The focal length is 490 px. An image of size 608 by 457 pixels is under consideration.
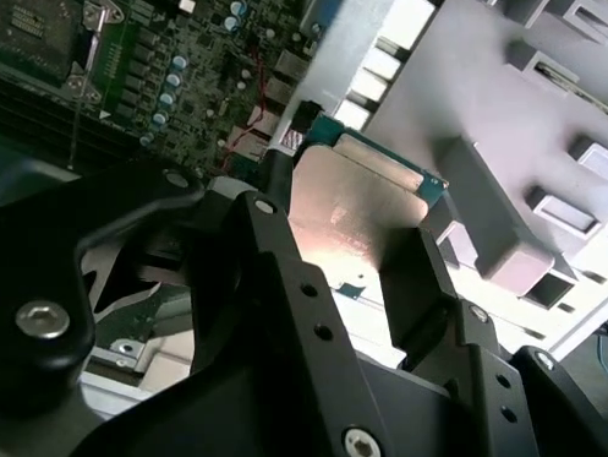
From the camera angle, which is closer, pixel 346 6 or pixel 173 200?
pixel 173 200

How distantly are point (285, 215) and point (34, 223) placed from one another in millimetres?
52

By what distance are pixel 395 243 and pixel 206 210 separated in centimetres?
6.6

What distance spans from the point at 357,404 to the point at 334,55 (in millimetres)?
126

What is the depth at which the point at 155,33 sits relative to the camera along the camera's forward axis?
30.1 centimetres

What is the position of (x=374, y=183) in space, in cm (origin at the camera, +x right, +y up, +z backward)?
(2.0, 1.3, -14.0)

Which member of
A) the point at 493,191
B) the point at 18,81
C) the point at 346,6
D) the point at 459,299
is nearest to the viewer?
the point at 459,299

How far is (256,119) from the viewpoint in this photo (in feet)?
0.989

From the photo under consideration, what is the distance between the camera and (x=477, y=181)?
30.5 centimetres

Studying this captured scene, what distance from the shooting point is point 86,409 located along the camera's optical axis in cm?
6.5

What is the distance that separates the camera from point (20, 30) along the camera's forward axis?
0.985 ft

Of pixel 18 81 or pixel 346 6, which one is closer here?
pixel 346 6

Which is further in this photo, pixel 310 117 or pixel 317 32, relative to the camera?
pixel 317 32

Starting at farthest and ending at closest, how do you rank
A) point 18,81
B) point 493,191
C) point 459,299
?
point 18,81, point 493,191, point 459,299

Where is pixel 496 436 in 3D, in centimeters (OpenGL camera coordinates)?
(3.0, -3.3, -7.5)

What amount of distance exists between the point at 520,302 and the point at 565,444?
0.385 metres

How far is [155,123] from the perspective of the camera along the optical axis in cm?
33.3

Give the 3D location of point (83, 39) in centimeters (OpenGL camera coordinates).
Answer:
(-13.6, 11.6, -30.3)

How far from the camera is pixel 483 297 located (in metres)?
0.442

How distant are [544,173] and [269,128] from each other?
0.215 metres

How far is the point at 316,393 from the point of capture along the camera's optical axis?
0.214 ft

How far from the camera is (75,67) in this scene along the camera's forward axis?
31.3cm

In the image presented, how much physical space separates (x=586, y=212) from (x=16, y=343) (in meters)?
0.415
